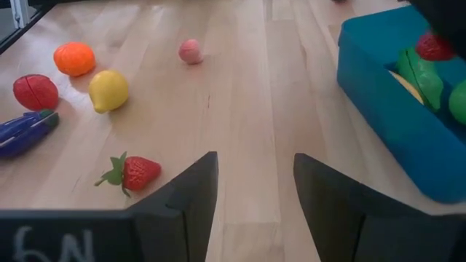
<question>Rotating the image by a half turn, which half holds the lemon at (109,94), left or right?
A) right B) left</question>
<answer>A</answer>
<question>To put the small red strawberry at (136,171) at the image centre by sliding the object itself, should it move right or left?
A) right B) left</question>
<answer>A</answer>
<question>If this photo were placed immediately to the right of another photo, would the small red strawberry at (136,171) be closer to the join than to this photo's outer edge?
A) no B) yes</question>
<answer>B</answer>
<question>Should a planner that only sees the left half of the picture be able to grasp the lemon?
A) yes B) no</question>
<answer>A</answer>
